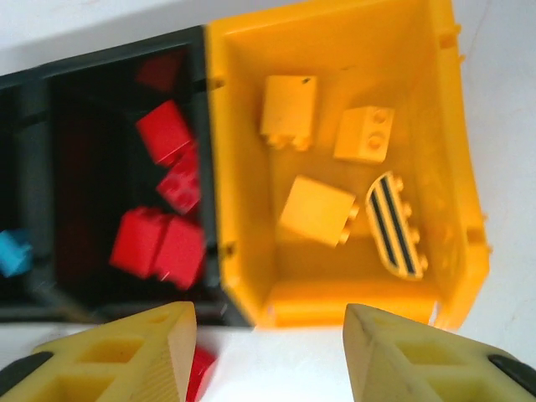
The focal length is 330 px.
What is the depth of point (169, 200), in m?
0.27
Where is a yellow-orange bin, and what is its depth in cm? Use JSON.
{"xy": [383, 54], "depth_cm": 20.3}
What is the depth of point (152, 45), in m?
0.19
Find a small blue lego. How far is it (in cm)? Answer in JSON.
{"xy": [15, 249], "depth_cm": 26.5}
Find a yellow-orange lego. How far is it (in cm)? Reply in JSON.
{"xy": [319, 209], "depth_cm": 20.3}
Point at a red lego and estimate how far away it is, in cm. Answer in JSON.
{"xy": [164, 131], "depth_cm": 25.2}
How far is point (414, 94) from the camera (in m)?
0.19
